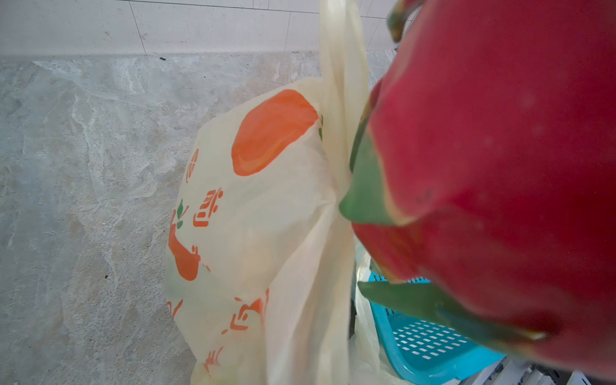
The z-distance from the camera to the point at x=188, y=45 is 44.7 cm.
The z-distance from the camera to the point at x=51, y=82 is 32.7 cm.
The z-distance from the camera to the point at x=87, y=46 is 37.6 cm.
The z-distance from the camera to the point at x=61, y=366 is 19.9 cm.
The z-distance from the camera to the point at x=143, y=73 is 38.1 cm.
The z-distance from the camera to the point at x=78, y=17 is 35.8 cm.
